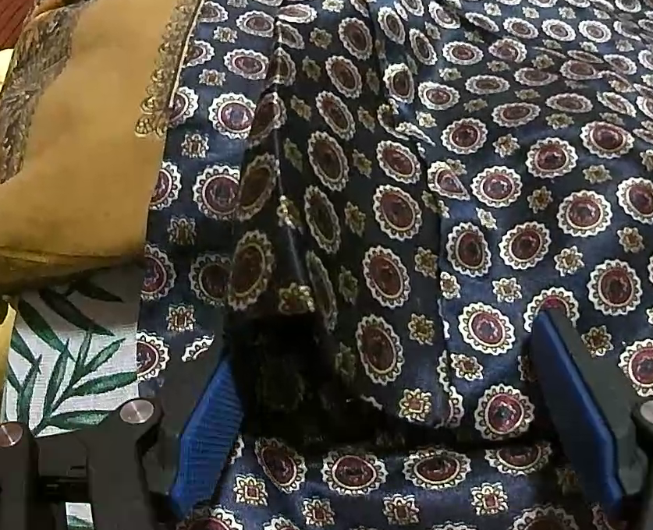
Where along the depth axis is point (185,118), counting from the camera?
12.7 centimetres
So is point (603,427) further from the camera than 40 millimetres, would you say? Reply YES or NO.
YES
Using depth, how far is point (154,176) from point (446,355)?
8.8 centimetres
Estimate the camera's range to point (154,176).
12.5 centimetres
